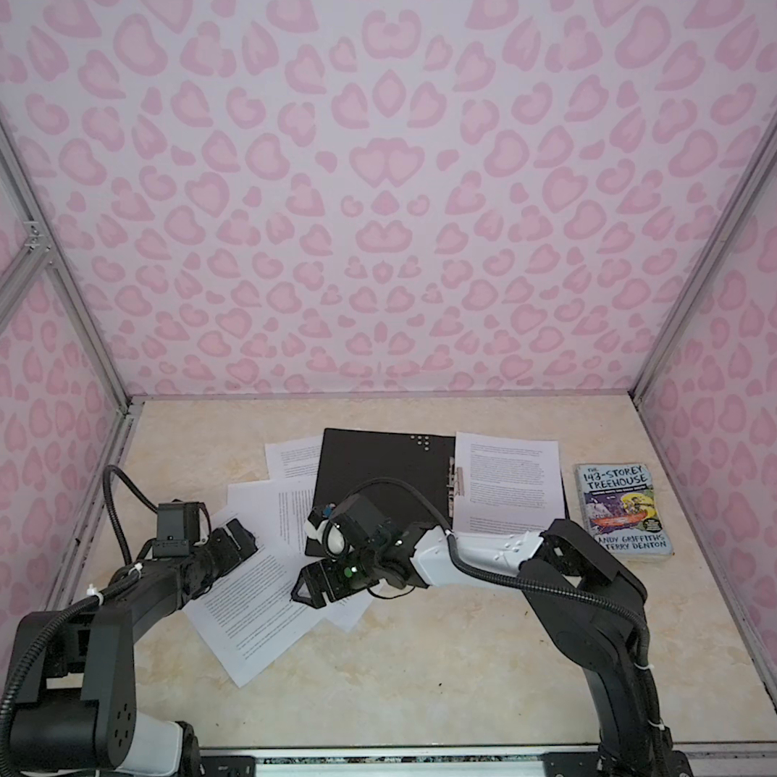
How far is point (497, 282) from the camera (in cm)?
106.2
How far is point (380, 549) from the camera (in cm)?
75.4
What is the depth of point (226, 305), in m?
1.088
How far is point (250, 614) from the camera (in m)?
0.910
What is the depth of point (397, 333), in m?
1.141
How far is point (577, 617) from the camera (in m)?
0.515
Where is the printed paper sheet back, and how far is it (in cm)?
(289, 457), 112.9 cm
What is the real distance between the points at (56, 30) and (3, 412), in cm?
55.8
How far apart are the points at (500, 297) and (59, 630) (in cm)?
94.0
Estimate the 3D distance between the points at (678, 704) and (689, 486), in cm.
46.5
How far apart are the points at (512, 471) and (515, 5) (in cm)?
74.8
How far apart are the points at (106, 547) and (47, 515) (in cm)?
12.1
